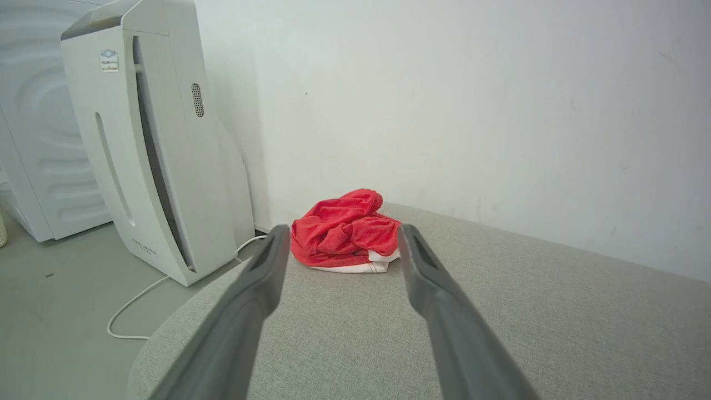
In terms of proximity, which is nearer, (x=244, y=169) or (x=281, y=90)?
(x=281, y=90)

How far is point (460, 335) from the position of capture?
0.064m

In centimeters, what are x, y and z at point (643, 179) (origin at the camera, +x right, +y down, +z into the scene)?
(55.7, -6.4, 49.9)

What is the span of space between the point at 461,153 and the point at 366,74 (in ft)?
1.045

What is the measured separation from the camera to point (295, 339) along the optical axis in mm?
280

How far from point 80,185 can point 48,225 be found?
20.3 centimetres

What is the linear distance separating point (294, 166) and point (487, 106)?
62.6cm

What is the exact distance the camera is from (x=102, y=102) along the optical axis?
0.694 metres

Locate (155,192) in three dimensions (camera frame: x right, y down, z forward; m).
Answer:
(-0.543, -0.056, 0.738)

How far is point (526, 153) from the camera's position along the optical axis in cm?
58.8

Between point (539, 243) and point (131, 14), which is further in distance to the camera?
point (131, 14)

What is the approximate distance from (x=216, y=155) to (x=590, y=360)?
953 mm

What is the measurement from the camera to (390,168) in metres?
0.771

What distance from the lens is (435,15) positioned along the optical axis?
0.582 m

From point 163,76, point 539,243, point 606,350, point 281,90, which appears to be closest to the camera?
point 606,350

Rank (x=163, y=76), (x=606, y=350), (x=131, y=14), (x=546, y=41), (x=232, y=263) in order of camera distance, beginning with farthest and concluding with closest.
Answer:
(x=232, y=263) → (x=163, y=76) → (x=131, y=14) → (x=546, y=41) → (x=606, y=350)

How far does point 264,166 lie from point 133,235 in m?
0.517

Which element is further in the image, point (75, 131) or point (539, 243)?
point (75, 131)

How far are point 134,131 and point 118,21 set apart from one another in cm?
23.9

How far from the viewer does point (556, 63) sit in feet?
1.661

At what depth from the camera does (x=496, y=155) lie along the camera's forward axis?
2.039 ft

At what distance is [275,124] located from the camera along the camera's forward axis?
3.055 ft

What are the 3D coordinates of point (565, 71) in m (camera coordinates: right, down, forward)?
(0.403, -0.270, 0.505)
